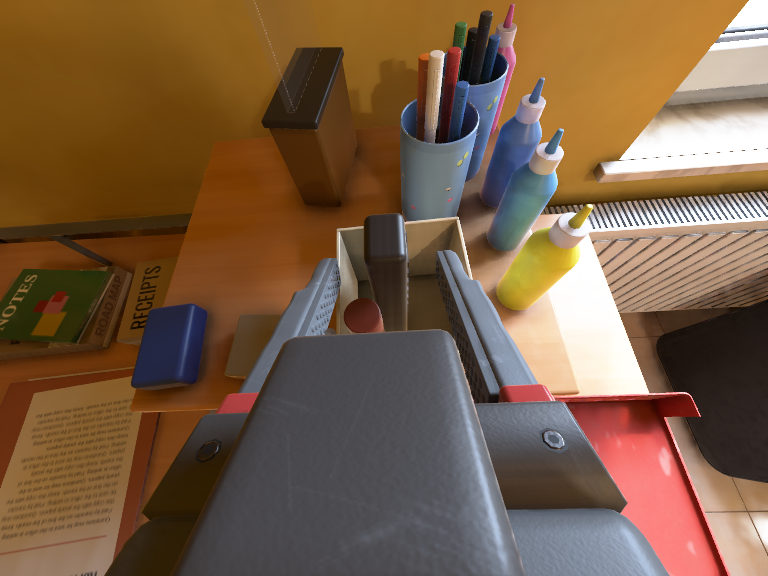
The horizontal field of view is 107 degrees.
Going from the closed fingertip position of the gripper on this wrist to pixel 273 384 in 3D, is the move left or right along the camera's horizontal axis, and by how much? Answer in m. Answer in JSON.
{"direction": "left", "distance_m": 0.018}

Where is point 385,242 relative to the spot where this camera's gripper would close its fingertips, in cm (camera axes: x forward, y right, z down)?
(-1.5, -0.1, -1.2)

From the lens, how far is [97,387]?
1.655 feet

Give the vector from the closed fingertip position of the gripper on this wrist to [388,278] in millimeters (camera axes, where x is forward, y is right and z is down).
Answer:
(-1, 1, 7)

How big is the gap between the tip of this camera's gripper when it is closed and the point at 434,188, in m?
0.143

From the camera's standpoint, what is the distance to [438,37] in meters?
0.378

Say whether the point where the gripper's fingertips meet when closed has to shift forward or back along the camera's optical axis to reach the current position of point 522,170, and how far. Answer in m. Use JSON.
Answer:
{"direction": "forward", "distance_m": 0.073}

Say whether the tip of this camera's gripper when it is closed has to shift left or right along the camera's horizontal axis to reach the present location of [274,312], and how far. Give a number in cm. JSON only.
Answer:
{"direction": "left", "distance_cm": 12.1}

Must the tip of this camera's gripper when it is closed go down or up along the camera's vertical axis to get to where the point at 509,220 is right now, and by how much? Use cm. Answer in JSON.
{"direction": "up", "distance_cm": 5.3}

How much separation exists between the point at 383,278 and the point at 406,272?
0.046 feet

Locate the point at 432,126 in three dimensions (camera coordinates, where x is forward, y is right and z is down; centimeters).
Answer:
(23.1, 4.0, -13.2)

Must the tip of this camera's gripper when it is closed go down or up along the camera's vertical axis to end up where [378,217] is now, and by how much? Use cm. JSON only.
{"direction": "up", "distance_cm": 2.8}

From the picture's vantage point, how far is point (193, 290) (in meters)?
0.328

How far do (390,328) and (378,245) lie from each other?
0.121 m

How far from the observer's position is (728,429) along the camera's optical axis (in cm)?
90.2

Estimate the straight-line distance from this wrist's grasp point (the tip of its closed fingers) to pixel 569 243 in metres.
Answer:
0.129

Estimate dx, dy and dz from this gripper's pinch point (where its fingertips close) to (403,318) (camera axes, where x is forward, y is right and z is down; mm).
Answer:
(67, 14, 38)

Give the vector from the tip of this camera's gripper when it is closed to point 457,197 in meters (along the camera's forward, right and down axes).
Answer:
(0.132, 0.076, -0.083)

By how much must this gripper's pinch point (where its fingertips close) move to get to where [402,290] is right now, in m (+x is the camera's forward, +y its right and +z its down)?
(0.016, 0.010, 0.014)
